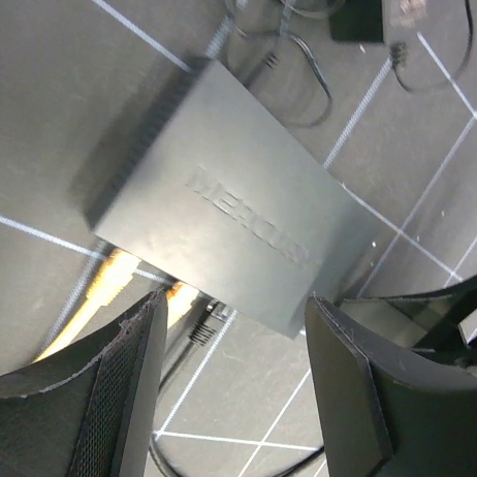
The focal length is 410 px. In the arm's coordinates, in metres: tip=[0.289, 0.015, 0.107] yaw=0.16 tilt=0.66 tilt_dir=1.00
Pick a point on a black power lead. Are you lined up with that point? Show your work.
Black power lead: at (399, 49)
Going straight down, the gripper lands at: (172, 236)
Error right in the image ≈ 0.122 m
Error up in the image ≈ 0.091 m
Image right, in the arm's axes = (cos(yaw), sin(yaw)) = (cos(0.16), sin(0.16)) = (0.987, 0.159)
Image up, in the arm's axes = (-sin(yaw), cos(yaw)) = (-0.159, 0.987)
Move = error right × image right + error up × image up = 0.122 × (0.987, 0.159) + 0.091 × (-0.159, 0.987) = (0.106, 0.109) m
New position = tip + move = (0.289, 0.015) + (0.106, 0.109) = (0.395, 0.124) m
Length of the move = √(0.106² + 0.109²) = 0.152 m
Lined up (within 0.02 m)? 0.152 ≥ 0.02, so no
